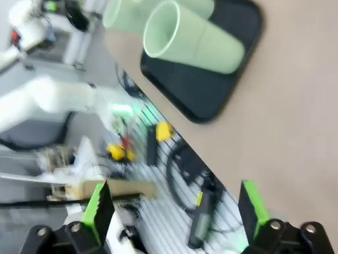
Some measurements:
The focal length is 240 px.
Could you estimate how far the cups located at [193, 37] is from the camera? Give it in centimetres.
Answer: 30.6 cm
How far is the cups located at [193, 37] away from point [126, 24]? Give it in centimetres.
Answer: 25.5 cm
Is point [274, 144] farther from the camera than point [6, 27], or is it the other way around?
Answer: Point [6, 27]
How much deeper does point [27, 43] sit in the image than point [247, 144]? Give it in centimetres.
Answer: 37.2 cm
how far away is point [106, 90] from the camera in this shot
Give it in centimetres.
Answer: 90.1 cm
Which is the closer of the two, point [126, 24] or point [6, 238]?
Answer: Point [126, 24]
